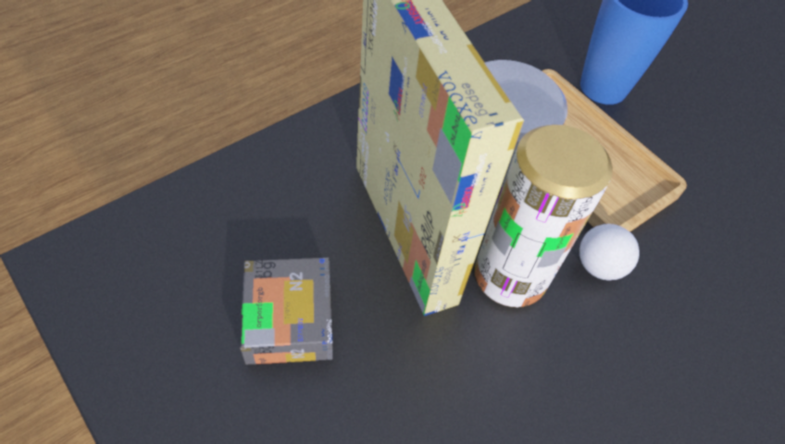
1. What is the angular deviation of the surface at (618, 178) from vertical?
90°
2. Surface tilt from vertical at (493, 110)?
90°
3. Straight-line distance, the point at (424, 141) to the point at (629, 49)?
26.0 cm
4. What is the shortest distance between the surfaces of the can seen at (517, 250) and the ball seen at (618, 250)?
2.3 cm
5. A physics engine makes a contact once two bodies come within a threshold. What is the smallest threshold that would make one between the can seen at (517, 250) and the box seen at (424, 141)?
1.9 cm
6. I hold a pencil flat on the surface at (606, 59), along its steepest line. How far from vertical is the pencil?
6°
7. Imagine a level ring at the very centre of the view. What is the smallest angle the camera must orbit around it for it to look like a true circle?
35°
